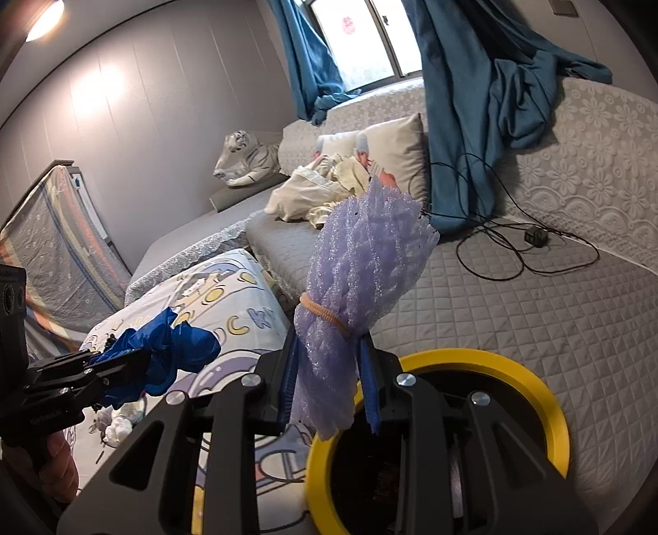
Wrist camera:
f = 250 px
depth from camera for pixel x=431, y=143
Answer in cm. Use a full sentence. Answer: The distance from the camera to pixel x=431, y=143 is 73.4 cm.
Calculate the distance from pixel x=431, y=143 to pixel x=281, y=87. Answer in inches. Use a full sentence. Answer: As the crow flies, pixel x=431, y=143 to pixel x=281, y=87 is 83.6 in.
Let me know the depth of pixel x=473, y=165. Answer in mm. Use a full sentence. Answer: Pixel x=473, y=165 has a depth from the camera of 642 mm.
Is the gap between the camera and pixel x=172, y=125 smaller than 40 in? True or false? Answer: false
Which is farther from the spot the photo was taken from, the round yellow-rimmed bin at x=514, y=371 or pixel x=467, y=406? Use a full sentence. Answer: Ranking the round yellow-rimmed bin at x=514, y=371 and pixel x=467, y=406 by depth, the farther comes out as the round yellow-rimmed bin at x=514, y=371.
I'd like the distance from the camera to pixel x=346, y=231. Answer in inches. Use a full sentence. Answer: In camera coordinates, pixel x=346, y=231 has a depth of 4.5 in.
